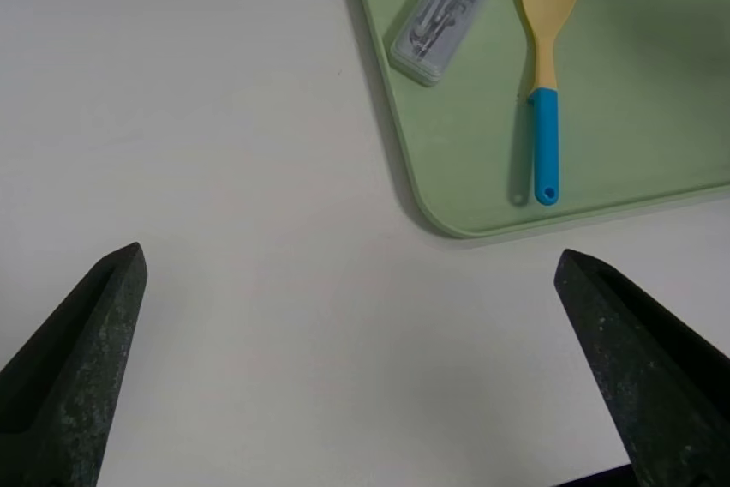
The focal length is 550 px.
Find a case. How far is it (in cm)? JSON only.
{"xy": [440, 22], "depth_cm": 33.1}
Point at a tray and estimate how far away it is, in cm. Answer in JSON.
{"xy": [658, 99], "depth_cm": 36.0}
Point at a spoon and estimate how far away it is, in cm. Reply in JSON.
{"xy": [543, 81], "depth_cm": 33.6}
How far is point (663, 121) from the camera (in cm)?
35.8
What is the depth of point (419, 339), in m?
0.306
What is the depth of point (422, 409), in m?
0.299
